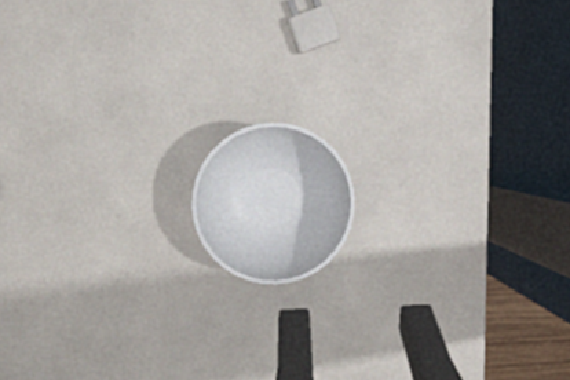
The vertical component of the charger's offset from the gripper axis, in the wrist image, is 2.9 centimetres up.
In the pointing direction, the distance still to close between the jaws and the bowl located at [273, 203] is 28.2 centimetres.
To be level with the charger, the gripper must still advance 33.5 centimetres.
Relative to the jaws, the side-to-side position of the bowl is 3.4 centimetres to the left.
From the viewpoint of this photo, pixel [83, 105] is 43.6 centimetres away.
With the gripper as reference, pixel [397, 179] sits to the right.
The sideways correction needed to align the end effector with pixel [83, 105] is 20.4 centimetres to the left.
